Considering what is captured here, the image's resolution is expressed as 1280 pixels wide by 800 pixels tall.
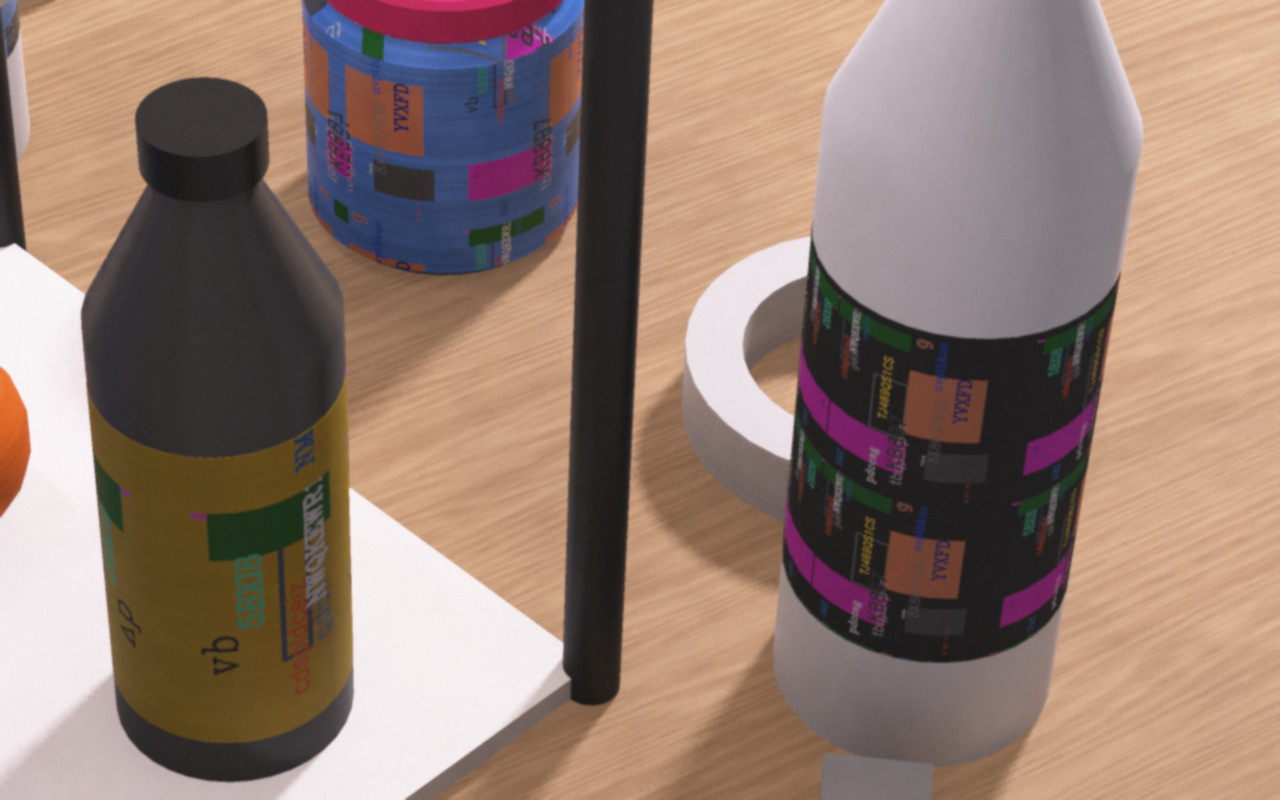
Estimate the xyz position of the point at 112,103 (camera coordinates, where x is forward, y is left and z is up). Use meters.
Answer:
(1.108, 0.171, 0.096)

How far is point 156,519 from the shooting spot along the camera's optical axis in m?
0.822

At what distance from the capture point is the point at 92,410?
82.0 cm

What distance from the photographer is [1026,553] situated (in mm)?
861

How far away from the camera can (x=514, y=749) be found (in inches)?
35.63

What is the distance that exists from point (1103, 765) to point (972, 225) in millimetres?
192

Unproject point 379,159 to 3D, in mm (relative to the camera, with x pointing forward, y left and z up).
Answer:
(1017, 77, 72)

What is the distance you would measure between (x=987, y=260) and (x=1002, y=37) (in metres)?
0.054

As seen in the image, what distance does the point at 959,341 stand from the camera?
806mm

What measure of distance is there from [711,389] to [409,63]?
0.424 ft

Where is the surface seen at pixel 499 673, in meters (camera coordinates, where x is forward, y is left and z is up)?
(0.913, 0.038, -0.073)

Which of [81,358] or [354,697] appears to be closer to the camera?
[354,697]

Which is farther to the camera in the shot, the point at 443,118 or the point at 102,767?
the point at 443,118

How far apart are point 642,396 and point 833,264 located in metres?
0.202

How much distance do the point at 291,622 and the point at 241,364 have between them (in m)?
0.086

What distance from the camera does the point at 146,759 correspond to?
0.886 metres

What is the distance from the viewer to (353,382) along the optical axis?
101.1 cm

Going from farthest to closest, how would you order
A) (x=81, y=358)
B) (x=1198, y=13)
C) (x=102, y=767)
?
(x=1198, y=13) → (x=81, y=358) → (x=102, y=767)

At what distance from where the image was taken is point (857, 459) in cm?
84.4

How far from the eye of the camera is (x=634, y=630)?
93.9 cm

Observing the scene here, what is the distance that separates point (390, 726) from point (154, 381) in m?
0.146

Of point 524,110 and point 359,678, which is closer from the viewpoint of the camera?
point 359,678

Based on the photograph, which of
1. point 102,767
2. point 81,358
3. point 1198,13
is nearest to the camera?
point 102,767
